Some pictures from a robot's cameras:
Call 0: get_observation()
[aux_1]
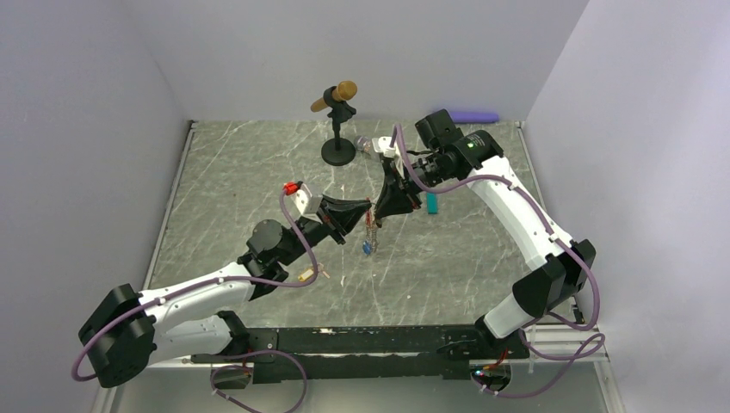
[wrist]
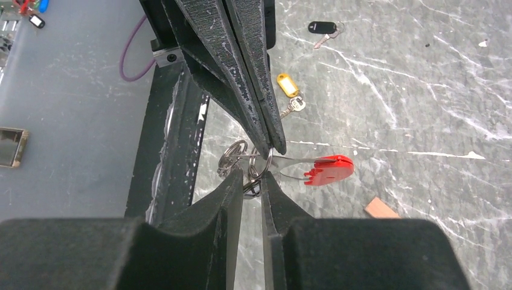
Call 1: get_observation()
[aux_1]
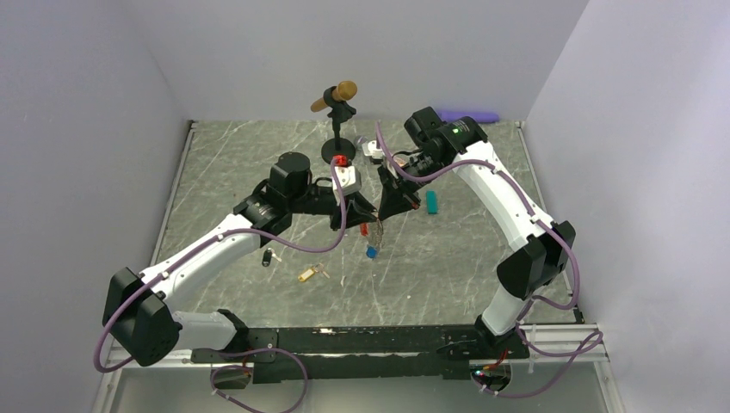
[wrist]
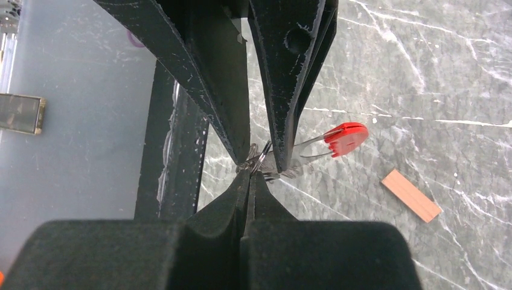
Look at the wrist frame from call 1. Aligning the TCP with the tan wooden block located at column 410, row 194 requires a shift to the right.
